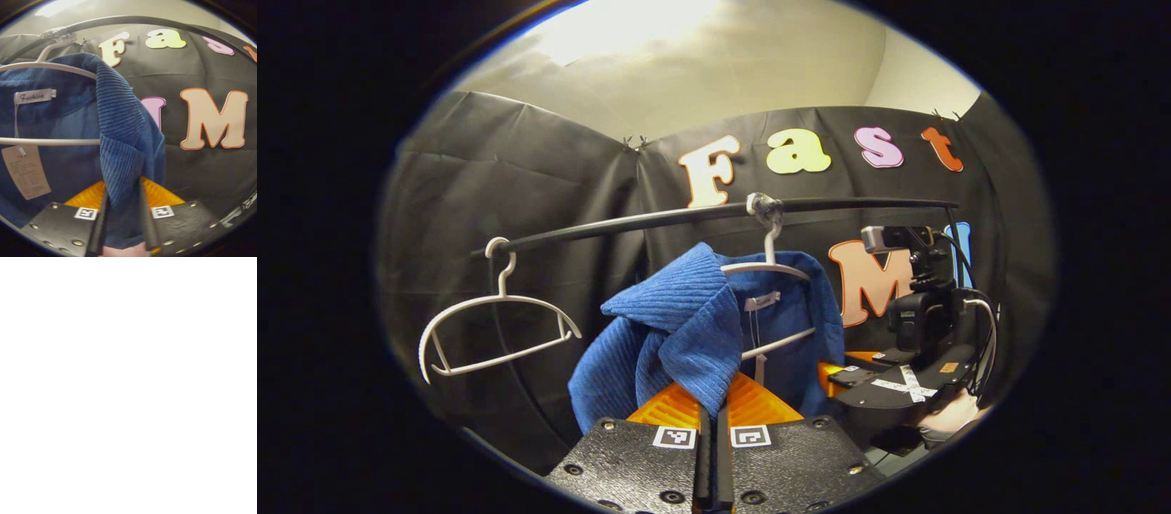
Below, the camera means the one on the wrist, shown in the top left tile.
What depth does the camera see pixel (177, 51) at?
Around 42.2 cm.

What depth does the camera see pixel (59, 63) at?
Around 9.6 cm.

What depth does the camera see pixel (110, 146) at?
Around 10.1 cm.

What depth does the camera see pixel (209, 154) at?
Around 40.8 cm.

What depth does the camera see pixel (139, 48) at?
Around 50.8 cm.

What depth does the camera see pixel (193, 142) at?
Around 43.6 cm.

